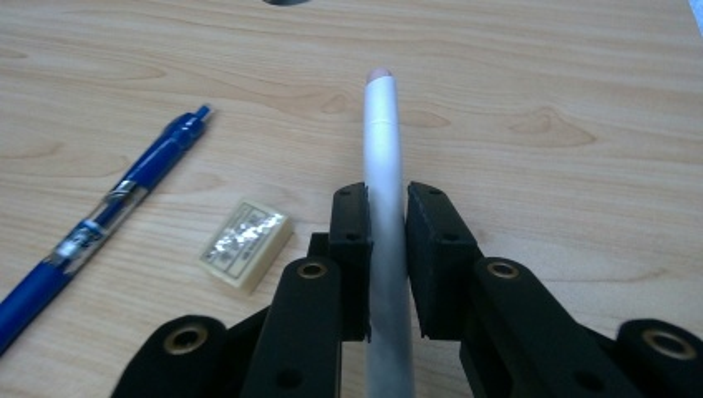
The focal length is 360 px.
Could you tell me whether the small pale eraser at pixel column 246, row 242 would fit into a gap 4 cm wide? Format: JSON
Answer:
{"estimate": true}
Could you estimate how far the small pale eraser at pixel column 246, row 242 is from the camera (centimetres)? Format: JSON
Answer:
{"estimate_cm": 13.4}
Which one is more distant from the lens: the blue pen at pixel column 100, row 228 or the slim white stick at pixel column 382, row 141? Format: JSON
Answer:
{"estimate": "blue pen"}
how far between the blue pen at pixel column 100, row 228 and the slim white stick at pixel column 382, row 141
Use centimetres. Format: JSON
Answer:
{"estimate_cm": 12.0}
